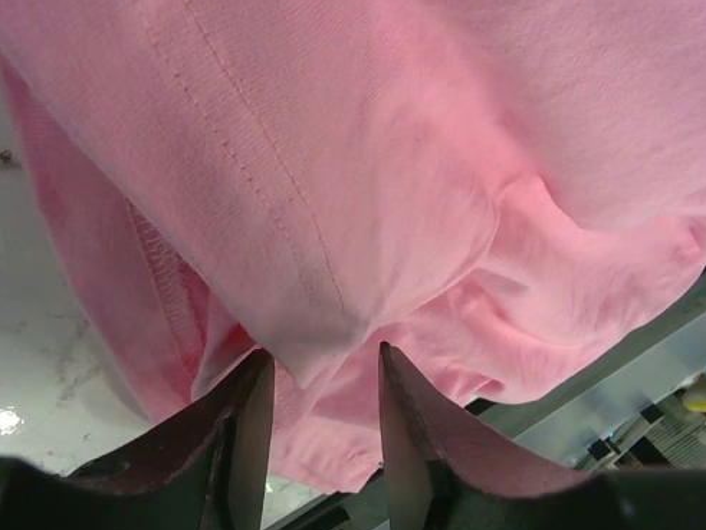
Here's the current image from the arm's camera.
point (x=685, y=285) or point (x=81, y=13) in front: point (x=81, y=13)
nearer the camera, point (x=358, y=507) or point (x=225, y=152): point (x=225, y=152)
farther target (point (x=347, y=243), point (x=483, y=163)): point (x=483, y=163)
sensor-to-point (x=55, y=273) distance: 114 mm
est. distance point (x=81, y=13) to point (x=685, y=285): 393 mm
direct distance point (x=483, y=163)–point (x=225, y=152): 88 mm
